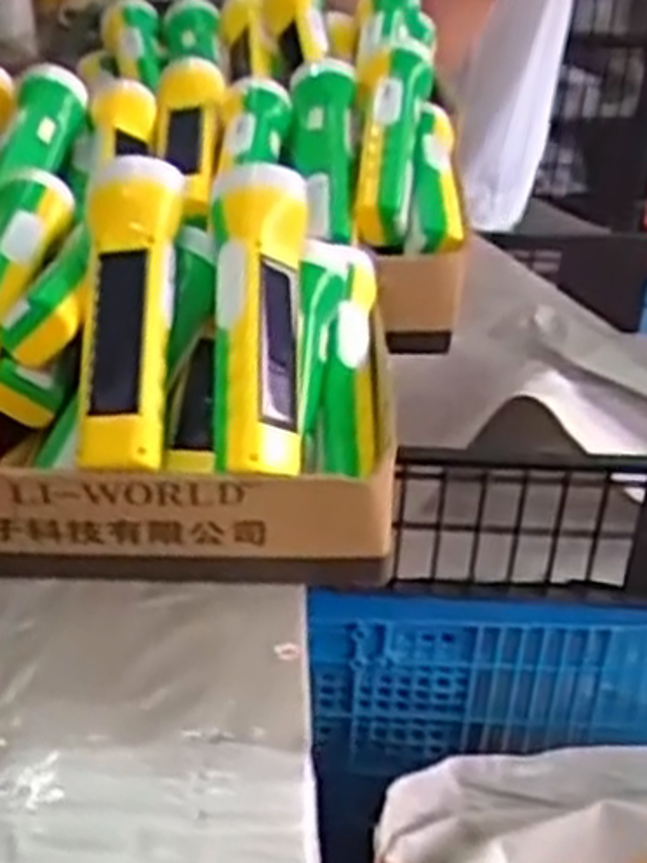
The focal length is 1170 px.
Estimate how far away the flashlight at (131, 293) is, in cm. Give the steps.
Endpoints: (139, 155), (113, 471)
True size ≈ 16.2 cm
Size in pixels = √((139 − 113)² + (471 − 155)²) = 317 px
Depth = focal length × true size ÷ size in pixels = 1170 × 16.2 ÷ 317 = 59.8 cm
